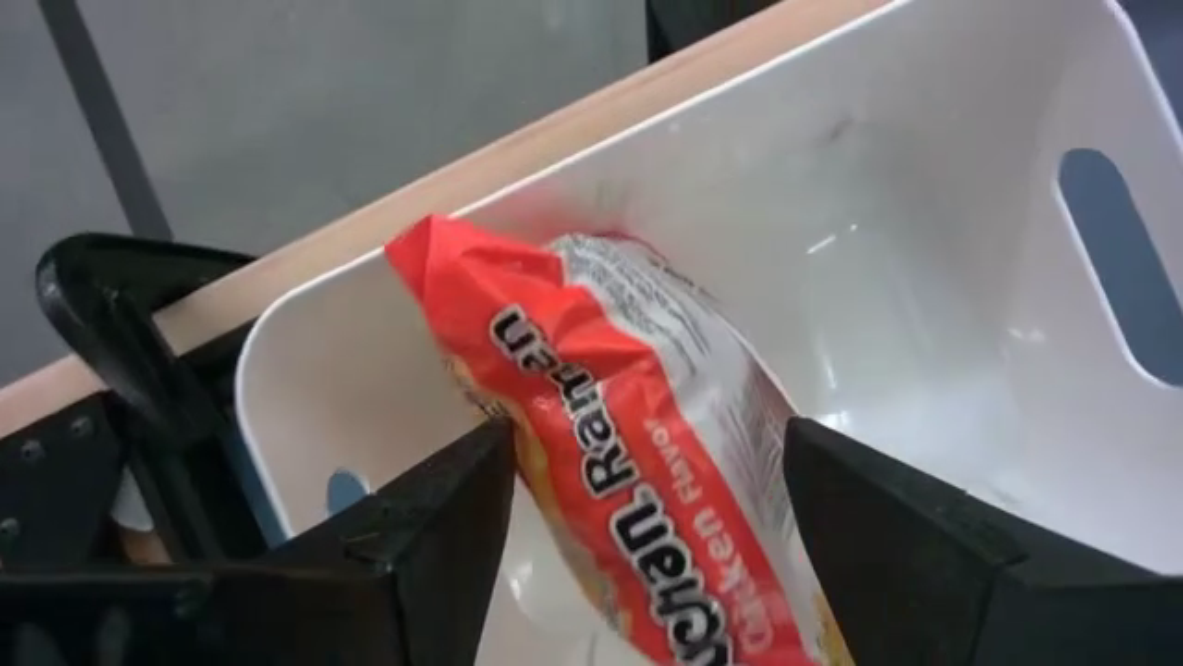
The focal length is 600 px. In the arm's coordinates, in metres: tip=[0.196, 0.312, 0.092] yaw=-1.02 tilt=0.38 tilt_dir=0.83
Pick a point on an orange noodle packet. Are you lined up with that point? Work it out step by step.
Orange noodle packet: at (636, 461)
Spot straight below the gripper: (651, 443)
Offset right in the image ≈ -0.003 m
Offset up in the image ≈ -0.001 m
Image right, in the arm's axes = (cos(yaw), sin(yaw)) = (cos(-1.02), sin(-1.02)) = (0.523, -0.852)
Image up, in the arm's axes = (-sin(yaw), cos(yaw)) = (0.852, 0.523)
Move = offset right · image right + offset up · image up = -0.003 · (0.523, -0.852) + (-0.001) · (0.852, 0.523) = (-0.002, 0.002) m
Goal = tip + move = (0.196, 0.312) + (-0.002, 0.002) = (0.194, 0.314) m
Distance to move = √((-0.002)² + 0.002²) = 0.003 m
Lined up (within 0.02 m)? 0.003 < 0.02, so yes
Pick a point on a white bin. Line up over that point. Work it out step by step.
White bin: at (962, 221)
Spot straight below the gripper: (651, 443)
Offset right in the image ≈ 0.095 m
Offset up in the image ≈ 0.057 m
Image right, in the arm's axes = (cos(yaw), sin(yaw)) = (cos(-1.02), sin(-1.02)) = (0.523, -0.852)
Image up, in the arm's axes = (-sin(yaw), cos(yaw)) = (0.852, 0.523)
Move = offset right · image right + offset up · image up = 0.095 · (0.523, -0.852) + 0.057 · (0.852, 0.523) = (0.098, -0.051) m
Goal = tip + move = (0.196, 0.312) + (0.098, -0.051) = (0.294, 0.261) m
Distance to move = √(0.098² + (-0.051)²) = 0.110 m
Lined up before the move (within 0.02 m)? 0.110 ≥ 0.02, so no
